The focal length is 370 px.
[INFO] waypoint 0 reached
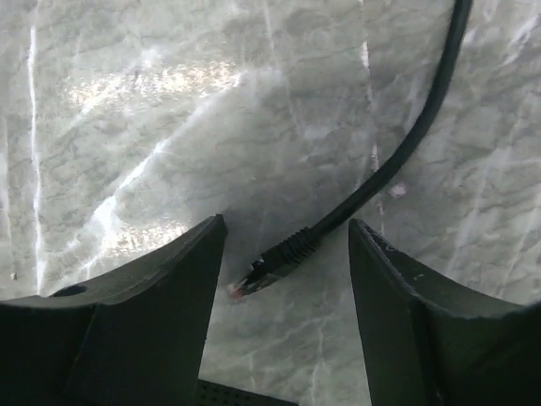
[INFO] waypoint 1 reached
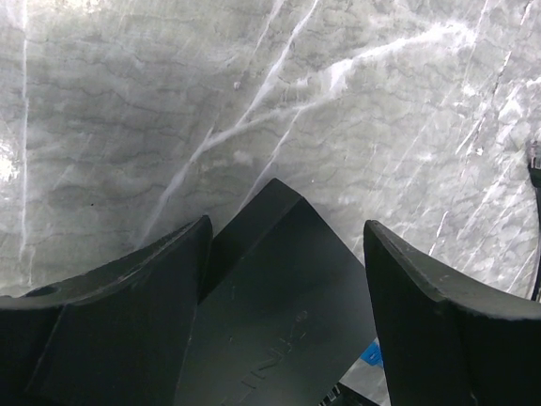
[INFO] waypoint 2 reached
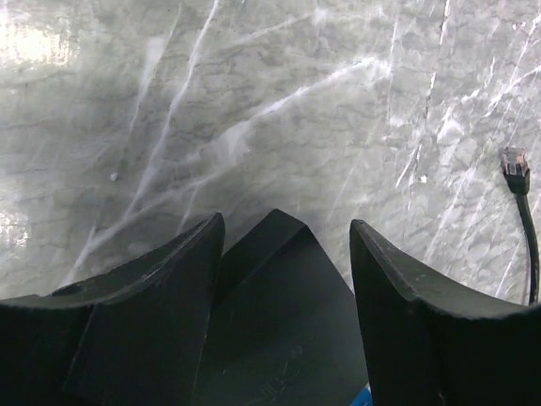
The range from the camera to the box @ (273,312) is 15 centimeters.
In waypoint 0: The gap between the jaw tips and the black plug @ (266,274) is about 2 centimeters.
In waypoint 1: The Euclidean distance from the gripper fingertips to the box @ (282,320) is 4 centimeters.
